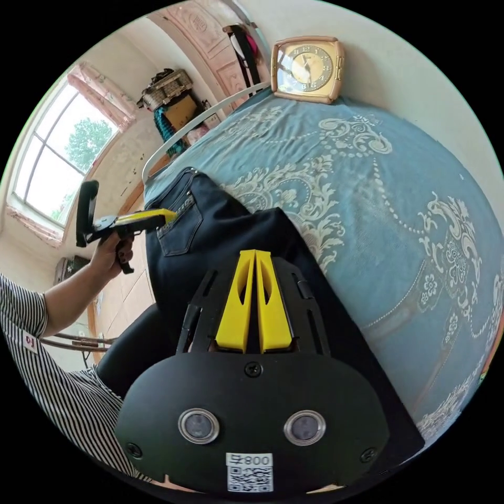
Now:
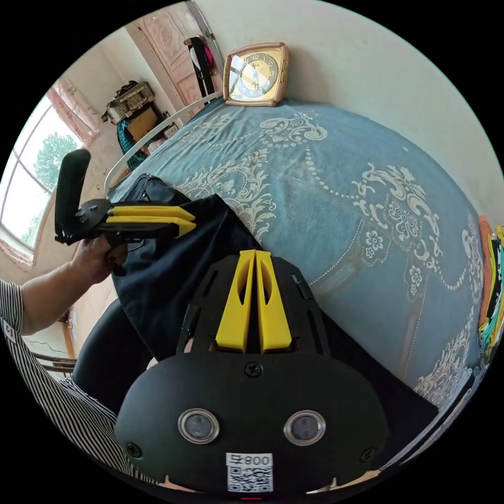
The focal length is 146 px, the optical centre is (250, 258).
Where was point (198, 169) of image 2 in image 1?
[252, 169]
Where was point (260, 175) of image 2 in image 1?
[326, 189]
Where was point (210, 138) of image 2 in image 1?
[262, 133]
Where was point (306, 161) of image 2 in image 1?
[375, 179]
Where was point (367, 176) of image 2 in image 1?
[431, 207]
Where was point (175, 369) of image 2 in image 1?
on the gripper
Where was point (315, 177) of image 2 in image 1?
[385, 202]
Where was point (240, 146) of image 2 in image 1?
[299, 148]
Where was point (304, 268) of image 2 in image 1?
[366, 307]
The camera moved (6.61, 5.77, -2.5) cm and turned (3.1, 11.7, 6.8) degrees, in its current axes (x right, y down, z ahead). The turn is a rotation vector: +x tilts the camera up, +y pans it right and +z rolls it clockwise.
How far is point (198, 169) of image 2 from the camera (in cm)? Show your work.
In image 1: (252, 169)
Lens distortion: too large to triangulate
Depth: about 42.0 cm
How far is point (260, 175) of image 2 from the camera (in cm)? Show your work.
In image 1: (326, 189)
Lens distortion: too large to triangulate
Depth: about 34.5 cm
